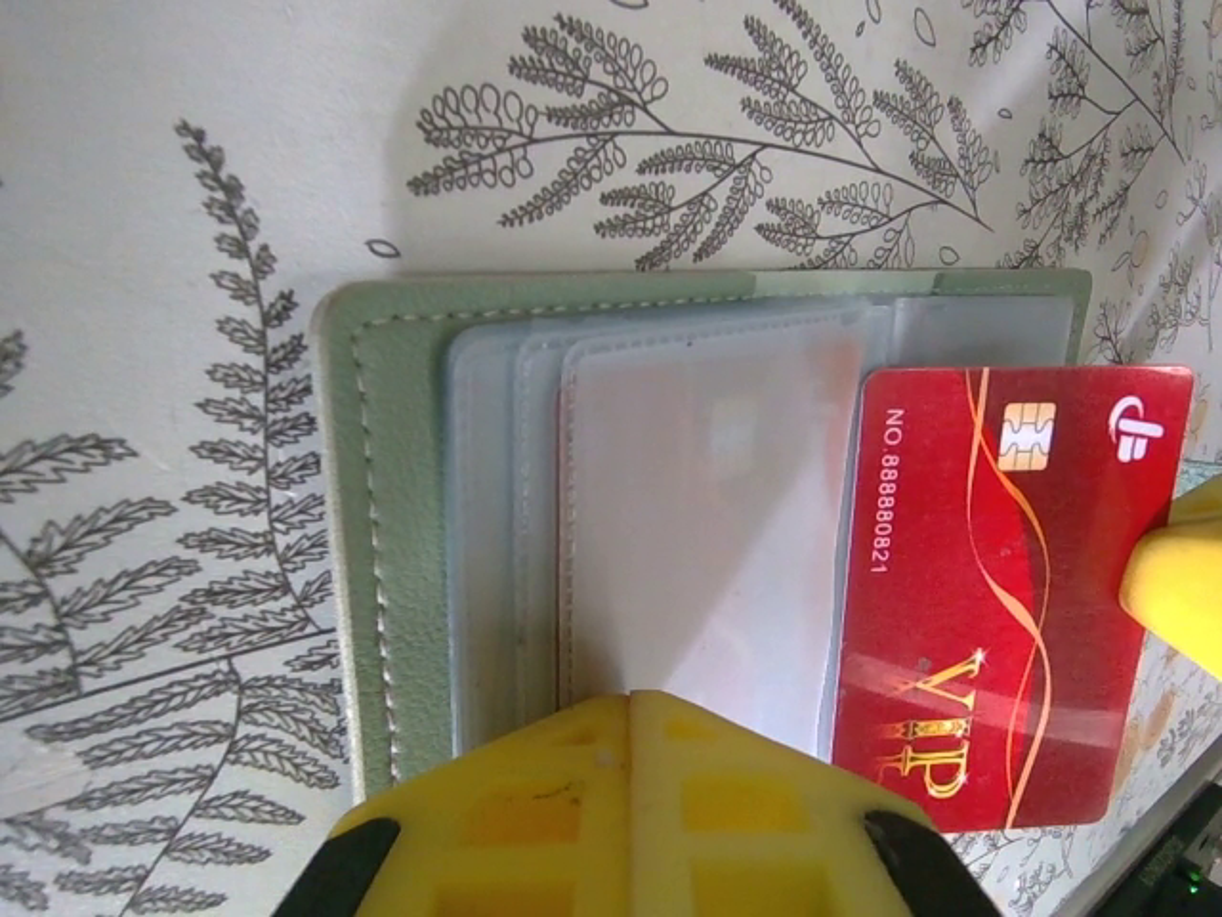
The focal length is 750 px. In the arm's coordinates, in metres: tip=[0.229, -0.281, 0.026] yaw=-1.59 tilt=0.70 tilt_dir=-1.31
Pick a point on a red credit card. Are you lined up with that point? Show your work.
Red credit card: at (1012, 486)
Going straight down, the gripper lands at: (578, 692)
Offset right in the picture ≈ 0.068 m
Offset up in the picture ≈ 0.021 m
Picture right, in the arm's axes = (cos(yaw), sin(yaw)) = (cos(-1.59), sin(-1.59)) = (-0.019, -1.000)
Picture up, in the arm's axes = (-sin(yaw), cos(yaw)) = (1.000, -0.019)
Move = offset right × picture right + offset up × picture up = 0.068 × (-0.019, -1.000) + 0.021 × (1.000, -0.019) = (0.020, -0.068) m
Goal = tip + move = (0.229, -0.281) + (0.020, -0.068) = (0.249, -0.349) m
Length of the move = √(0.020² + (-0.068)²) = 0.071 m
Lined up (within 0.02 m)? 0.071 ≥ 0.02, so no
